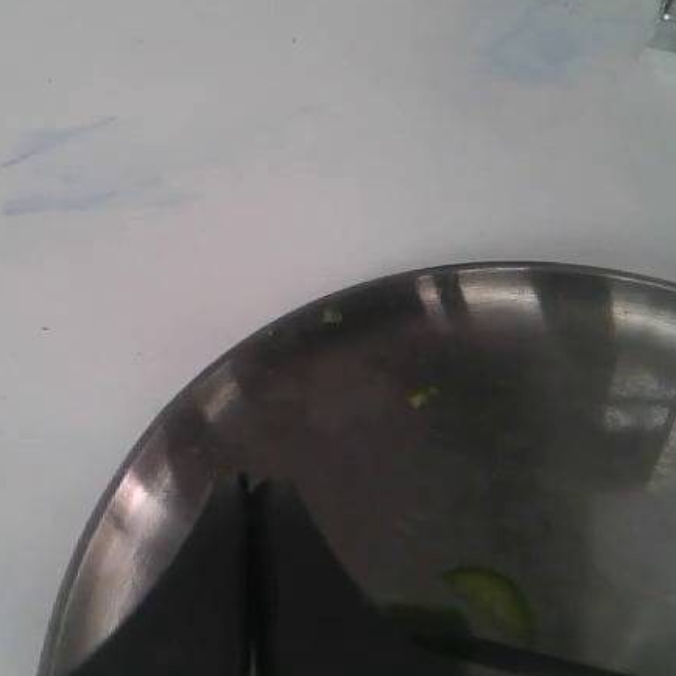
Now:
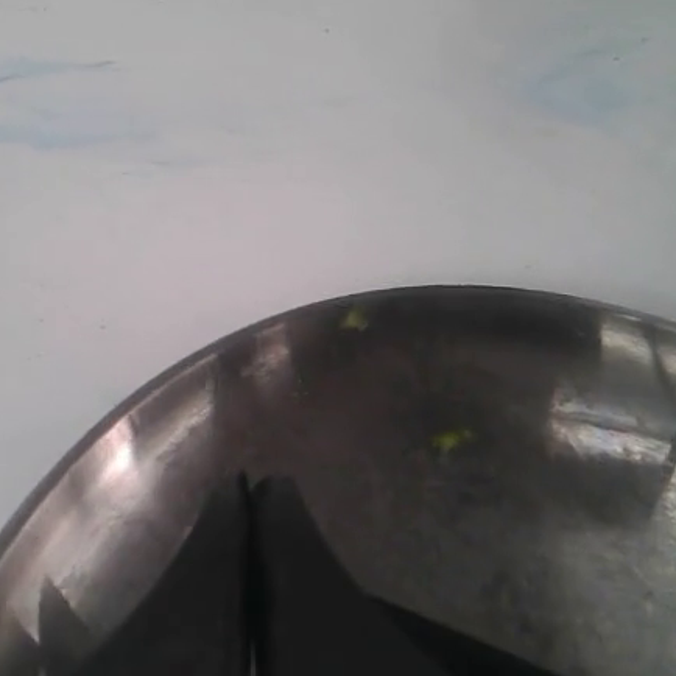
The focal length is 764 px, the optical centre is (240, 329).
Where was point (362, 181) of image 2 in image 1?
[336, 182]
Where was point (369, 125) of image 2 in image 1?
[340, 126]
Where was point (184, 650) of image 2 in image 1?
on the gripper
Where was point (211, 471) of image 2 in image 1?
[231, 454]
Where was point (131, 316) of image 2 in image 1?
[160, 341]
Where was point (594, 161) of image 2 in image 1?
[544, 117]
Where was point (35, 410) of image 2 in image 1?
[99, 428]
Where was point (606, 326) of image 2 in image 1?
[536, 283]
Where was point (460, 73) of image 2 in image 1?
[419, 55]
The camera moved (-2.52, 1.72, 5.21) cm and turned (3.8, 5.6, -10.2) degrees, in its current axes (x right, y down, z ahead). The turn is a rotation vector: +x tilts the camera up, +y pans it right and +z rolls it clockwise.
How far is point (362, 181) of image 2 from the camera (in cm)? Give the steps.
Same point in image 1: (336, 182)
Lens distortion: small
With the camera's turn undone = (336, 182) rotated by (-3.8, -5.6, 10.2) degrees = (280, 247)
Shift in x = 280 - 362 = -82 px
Pixels from centre = 280 - 240 = 40 px
Depth = (focal length · move right - pixels from centre · move ahead) / shift = (764 · (-2.52) - 40 · 5.21) / (-82) = (-1925.28 - 208.4) / (-82) = -2133.68 / (-82) = 26.0 cm
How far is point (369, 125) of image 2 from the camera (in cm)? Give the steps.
Same point in image 1: (340, 126)
Lens distortion: small
With the camera's turn undone = (340, 126) rotated by (-3.8, -5.6, 10.2) degrees = (293, 195)
Shift in x = 293 - 369 = -76 px
Pixels from centre = 293 - 240 = 53 px
Depth = (focal length · move right - pixels from centre · move ahead) / shift = (764 · (-2.52) - 53 · 5.21) / (-76) = (-1925.28 - 276.13) / (-76) = -2201.41 / (-76) = 29.0 cm
